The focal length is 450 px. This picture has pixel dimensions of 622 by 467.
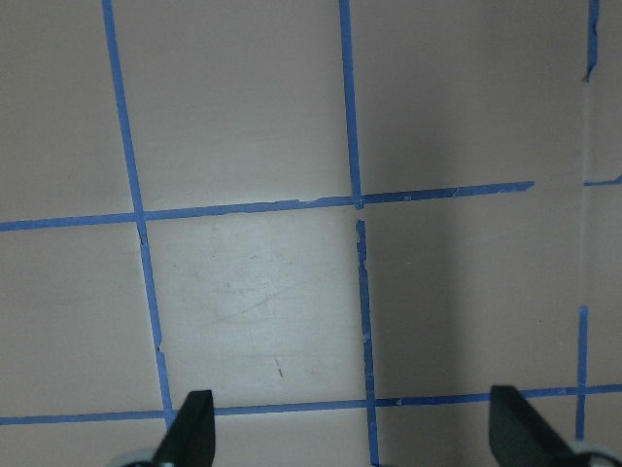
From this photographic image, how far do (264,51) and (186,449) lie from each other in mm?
422

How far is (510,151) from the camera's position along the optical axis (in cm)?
47.0

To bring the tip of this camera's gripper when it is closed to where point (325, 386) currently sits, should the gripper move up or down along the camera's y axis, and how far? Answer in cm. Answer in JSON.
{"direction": "down", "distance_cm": 11.9}

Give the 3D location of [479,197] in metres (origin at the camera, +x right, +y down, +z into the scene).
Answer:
(0.176, -0.040, 0.480)

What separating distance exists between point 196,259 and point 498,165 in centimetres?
34.0

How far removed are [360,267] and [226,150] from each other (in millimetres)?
192

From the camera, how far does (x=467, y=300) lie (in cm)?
50.0

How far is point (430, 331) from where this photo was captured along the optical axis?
1.668 ft

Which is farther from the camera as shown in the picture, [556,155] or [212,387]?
[212,387]

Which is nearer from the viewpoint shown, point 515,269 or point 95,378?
point 515,269

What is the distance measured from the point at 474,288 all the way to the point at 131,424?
0.434 m

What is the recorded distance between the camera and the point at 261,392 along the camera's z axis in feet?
1.735

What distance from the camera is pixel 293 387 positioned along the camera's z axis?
52.6 cm

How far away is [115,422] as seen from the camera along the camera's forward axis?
1.781 feet

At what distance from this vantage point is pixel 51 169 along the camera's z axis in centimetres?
49.0

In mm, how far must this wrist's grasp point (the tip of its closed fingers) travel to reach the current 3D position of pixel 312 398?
391

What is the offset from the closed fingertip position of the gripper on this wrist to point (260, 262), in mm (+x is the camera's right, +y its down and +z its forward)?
(-71, -28, 340)

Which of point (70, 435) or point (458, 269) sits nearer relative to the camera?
point (458, 269)

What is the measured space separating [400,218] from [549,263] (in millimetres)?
169

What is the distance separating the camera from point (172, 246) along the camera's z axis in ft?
1.644

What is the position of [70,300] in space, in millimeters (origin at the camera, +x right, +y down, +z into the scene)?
(-279, 74, 517)

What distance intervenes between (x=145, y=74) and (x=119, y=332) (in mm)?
289

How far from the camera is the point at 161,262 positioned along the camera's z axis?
1.656ft

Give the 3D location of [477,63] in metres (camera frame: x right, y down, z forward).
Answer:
(0.166, -0.174, 0.456)

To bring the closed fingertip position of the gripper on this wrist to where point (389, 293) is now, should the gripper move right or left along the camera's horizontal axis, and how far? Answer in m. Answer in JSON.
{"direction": "right", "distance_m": 0.072}
